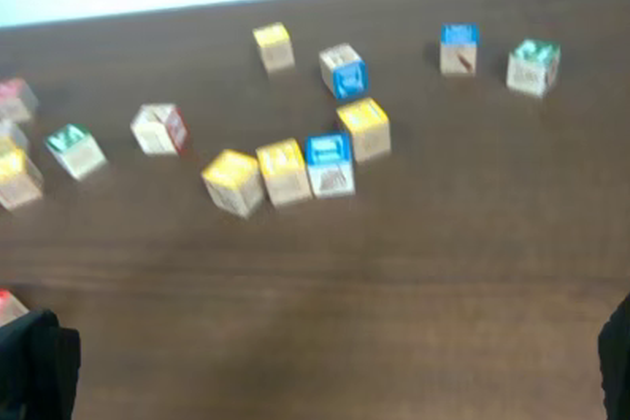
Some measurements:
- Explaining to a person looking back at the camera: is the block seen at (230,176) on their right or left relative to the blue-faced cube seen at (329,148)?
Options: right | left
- right
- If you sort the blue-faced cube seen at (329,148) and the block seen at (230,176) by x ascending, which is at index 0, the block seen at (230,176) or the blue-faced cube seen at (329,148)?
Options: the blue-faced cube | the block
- the block
